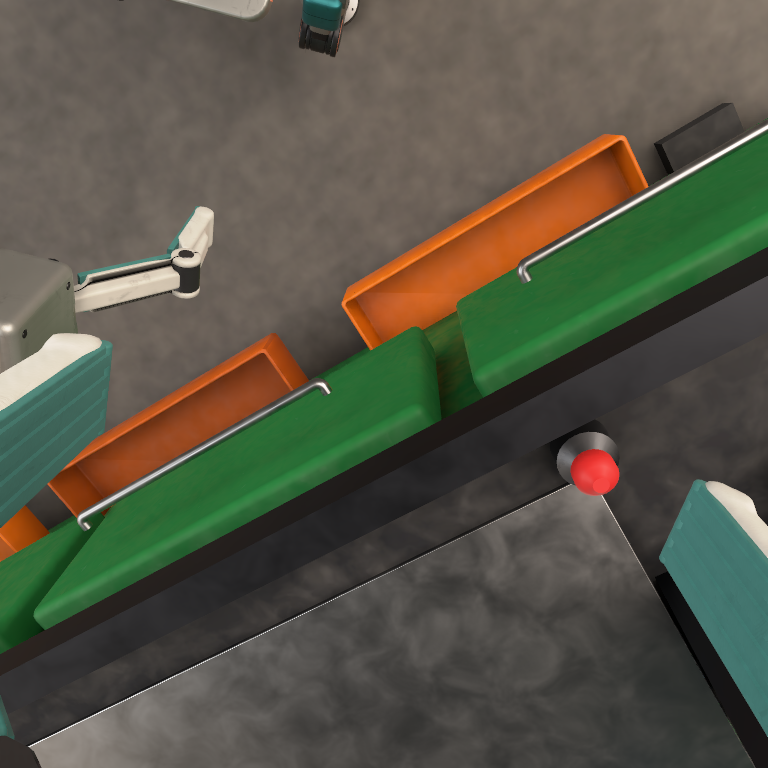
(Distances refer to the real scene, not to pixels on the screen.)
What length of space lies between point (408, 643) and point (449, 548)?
137 millimetres

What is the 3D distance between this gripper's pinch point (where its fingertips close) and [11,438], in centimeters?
8.6

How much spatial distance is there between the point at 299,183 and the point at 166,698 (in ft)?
3.434

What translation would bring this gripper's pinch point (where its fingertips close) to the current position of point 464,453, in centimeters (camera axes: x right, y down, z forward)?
(7.7, 5.2, 51.5)

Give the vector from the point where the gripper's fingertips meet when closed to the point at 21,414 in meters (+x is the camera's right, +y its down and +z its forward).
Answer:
(-0.071, -0.012, -0.045)

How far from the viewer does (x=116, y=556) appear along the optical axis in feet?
3.377

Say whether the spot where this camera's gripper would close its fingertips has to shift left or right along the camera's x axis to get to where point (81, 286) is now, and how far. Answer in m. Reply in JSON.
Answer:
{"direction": "left", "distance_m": 0.166}

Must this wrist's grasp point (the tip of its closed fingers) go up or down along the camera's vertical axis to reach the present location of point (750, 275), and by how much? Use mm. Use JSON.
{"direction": "up", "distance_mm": 117}

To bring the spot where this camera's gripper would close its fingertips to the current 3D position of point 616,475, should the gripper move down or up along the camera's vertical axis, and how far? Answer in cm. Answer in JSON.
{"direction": "down", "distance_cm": 7.2}

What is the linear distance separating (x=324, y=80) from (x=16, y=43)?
25.18 inches

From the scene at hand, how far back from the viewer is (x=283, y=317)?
1.610 metres

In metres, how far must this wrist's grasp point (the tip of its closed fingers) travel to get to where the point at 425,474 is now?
0.532

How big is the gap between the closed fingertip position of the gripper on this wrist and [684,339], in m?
0.543

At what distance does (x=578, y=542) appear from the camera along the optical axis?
770 millimetres

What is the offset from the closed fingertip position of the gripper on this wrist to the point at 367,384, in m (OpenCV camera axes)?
(-0.029, -0.016, 0.898)

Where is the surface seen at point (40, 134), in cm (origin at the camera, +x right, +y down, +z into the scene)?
(-74.0, -53.8, 148.2)

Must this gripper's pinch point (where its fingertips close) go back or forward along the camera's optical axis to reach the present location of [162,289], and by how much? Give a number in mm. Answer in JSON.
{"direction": "forward", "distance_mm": 225}

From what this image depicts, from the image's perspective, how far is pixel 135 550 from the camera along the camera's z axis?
100.4 centimetres

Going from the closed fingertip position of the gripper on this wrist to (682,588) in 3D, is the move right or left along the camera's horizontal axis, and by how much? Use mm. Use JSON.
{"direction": "right", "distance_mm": 68}

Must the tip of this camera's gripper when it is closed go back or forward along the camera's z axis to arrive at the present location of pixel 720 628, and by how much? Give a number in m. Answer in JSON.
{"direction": "back", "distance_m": 0.025}
